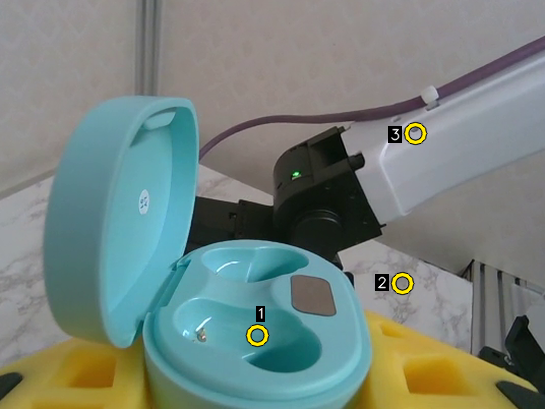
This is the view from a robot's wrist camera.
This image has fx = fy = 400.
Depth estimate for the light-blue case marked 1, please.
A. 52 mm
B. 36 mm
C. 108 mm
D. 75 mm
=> D
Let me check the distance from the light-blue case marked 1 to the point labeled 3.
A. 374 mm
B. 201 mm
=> B
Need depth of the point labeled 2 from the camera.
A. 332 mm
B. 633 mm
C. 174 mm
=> B
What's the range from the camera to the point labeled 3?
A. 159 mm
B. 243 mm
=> B
